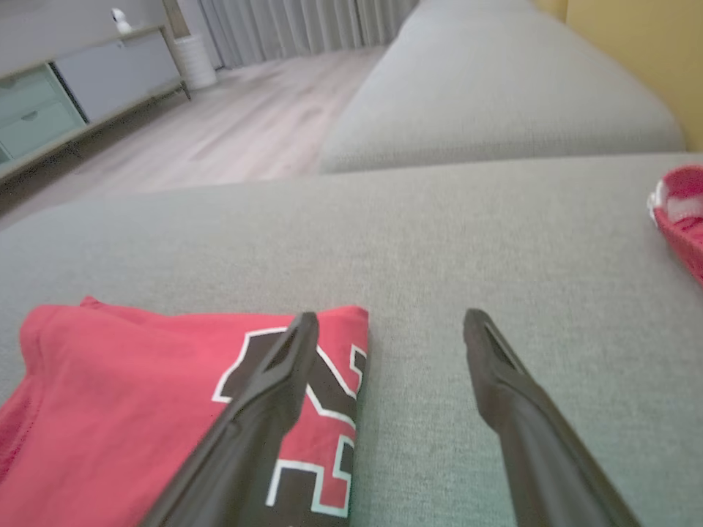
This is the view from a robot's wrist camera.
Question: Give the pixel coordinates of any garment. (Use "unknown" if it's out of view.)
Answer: x=121, y=381

